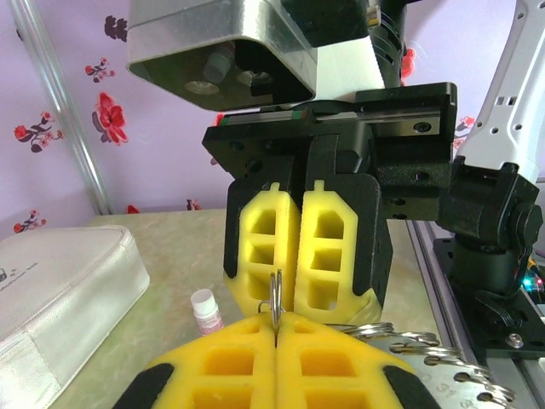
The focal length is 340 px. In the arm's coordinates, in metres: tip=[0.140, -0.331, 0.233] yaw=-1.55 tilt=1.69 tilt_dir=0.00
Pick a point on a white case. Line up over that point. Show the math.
White case: at (71, 281)
Going straight down, the gripper lands at: (276, 308)
Error right in the image ≈ -0.262 m
Error up in the image ≈ 0.239 m
Image right, in the arm's axes = (cos(yaw), sin(yaw)) = (cos(-1.55), sin(-1.55)) = (0.021, -1.000)
Image up, in the arm's axes = (-sin(yaw), cos(yaw)) = (1.000, 0.021)
Move = error right * image right + error up * image up = -0.262 * (0.021, -1.000) + 0.239 * (1.000, 0.021) = (0.233, 0.267) m
New position = tip + move = (0.140, -0.331) + (0.233, 0.267) = (0.373, -0.064) m
Distance to move = sqrt(0.233^2 + 0.267^2) = 0.354 m
Lined up already (within 0.02 m)? 0.354 >= 0.02, so no
